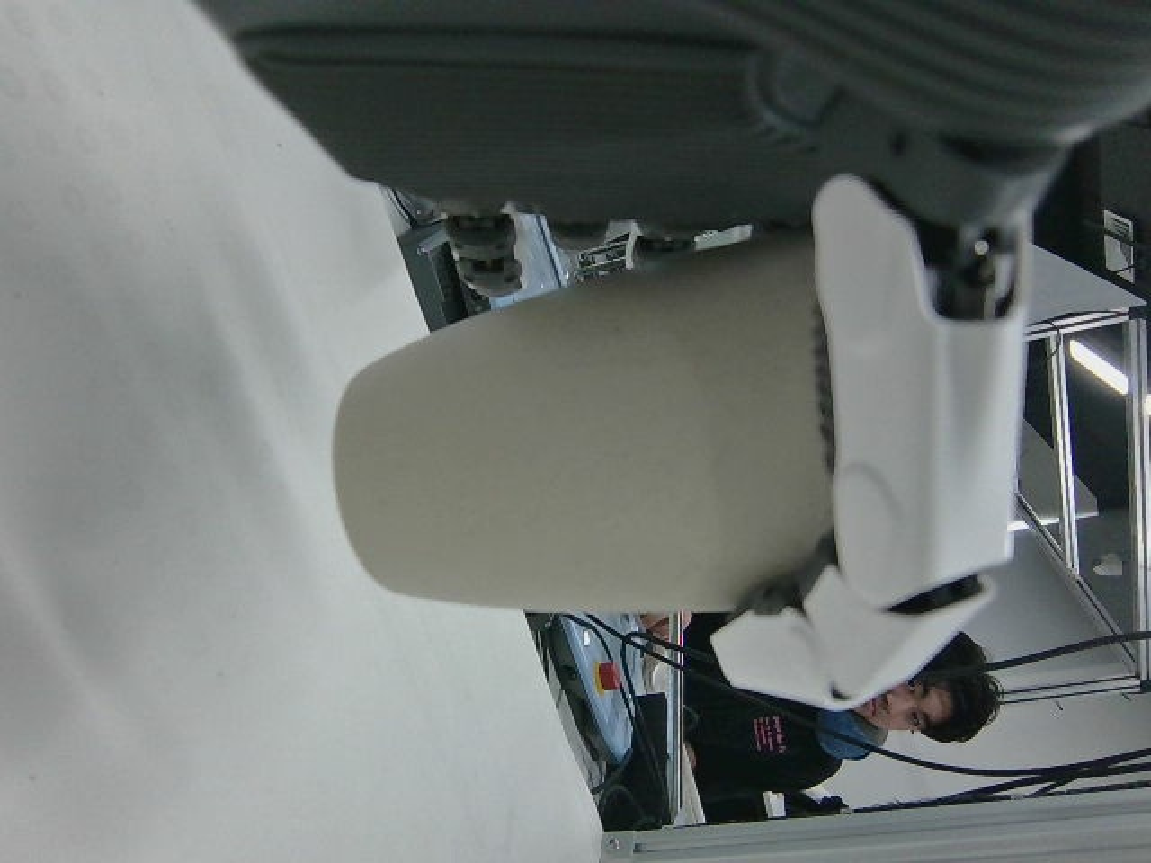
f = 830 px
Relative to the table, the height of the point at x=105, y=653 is 0.0 cm.
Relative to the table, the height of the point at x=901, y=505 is 19.5 cm.
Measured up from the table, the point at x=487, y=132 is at 16.3 cm.
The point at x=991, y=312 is 20.6 cm above the table.
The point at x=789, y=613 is 18.1 cm above the table.
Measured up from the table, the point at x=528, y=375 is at 14.8 cm.
